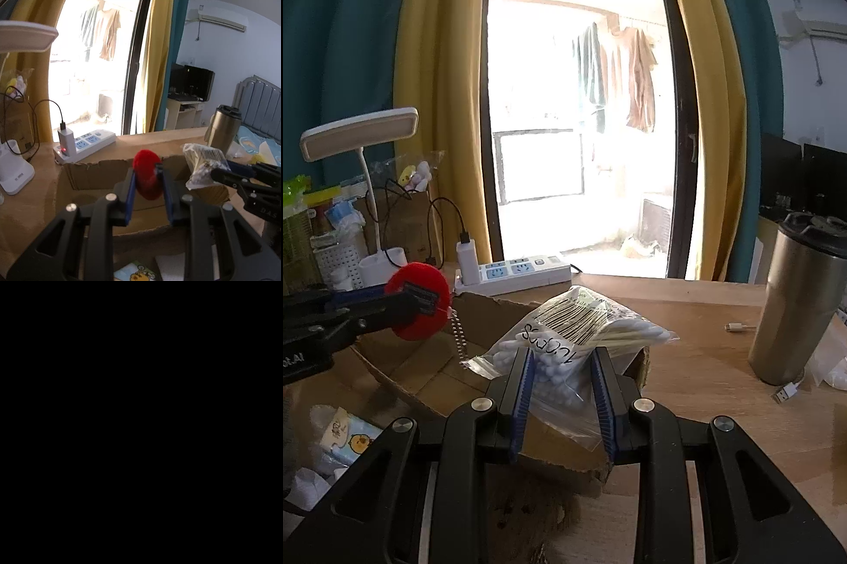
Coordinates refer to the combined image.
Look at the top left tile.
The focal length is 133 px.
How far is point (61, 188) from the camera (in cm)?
15.6
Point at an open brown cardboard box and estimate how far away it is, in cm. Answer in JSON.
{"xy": [105, 172], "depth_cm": 21.9}
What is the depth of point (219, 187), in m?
0.20
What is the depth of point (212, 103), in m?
1.87
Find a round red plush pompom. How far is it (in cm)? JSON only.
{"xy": [147, 175], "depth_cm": 11.0}
